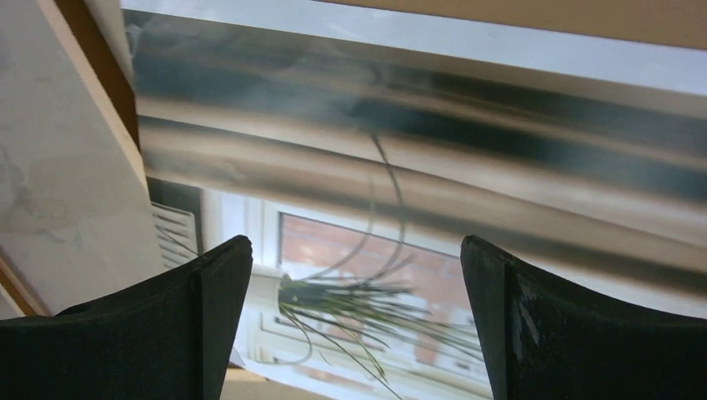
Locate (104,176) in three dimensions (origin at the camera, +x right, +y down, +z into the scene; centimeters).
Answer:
(-21.8, -2.5, 30.5)

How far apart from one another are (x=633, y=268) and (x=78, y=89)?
39.2 centimetres

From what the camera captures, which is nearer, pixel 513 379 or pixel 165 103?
pixel 513 379

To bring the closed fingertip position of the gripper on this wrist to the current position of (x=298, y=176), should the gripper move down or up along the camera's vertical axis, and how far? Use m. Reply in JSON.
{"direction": "up", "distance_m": 0.035}

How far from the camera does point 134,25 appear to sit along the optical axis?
22.1 cm

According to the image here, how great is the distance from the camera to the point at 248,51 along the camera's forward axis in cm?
21.0

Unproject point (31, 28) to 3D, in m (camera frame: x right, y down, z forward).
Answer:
(-0.241, -0.130, 0.263)

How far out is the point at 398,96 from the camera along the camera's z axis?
19.6cm

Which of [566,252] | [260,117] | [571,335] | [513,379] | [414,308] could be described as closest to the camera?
[571,335]

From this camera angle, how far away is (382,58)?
0.190 m

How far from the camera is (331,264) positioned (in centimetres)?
25.6

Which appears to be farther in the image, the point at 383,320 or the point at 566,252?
the point at 383,320

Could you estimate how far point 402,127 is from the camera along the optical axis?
202 millimetres

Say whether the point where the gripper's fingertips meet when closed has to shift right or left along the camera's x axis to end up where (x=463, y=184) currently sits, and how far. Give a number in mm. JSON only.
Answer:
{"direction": "right", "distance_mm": 60}

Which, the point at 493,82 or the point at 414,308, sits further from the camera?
the point at 414,308

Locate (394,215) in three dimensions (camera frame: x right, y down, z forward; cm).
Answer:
(2.1, 0.6, 22.7)

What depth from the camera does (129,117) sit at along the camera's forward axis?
0.253 metres

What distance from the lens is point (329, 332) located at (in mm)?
282

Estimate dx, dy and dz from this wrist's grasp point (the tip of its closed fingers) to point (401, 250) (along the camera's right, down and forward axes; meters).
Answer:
(0.028, 0.014, 0.086)

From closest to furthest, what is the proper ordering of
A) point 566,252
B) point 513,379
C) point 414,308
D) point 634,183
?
point 513,379 → point 634,183 → point 566,252 → point 414,308

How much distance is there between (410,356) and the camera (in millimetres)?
272

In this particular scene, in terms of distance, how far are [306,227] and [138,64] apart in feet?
0.494

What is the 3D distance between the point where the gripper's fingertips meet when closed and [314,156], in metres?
0.093

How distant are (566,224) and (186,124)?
0.241m

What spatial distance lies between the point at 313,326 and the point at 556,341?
230 millimetres

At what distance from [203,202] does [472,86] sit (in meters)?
0.195
